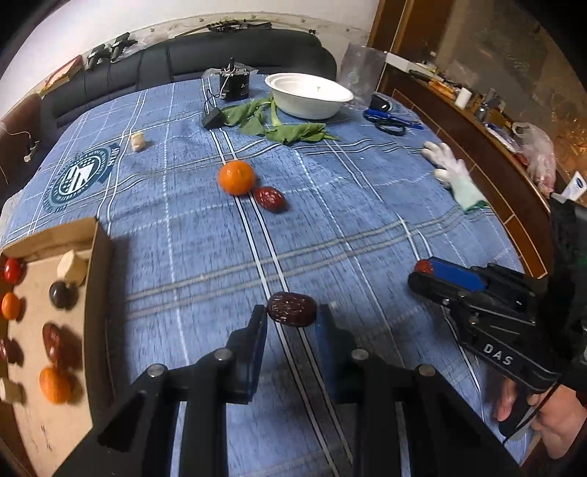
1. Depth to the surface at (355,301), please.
172 mm.
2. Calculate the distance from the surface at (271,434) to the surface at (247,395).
88 mm.
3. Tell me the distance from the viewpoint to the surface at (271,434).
113 mm.
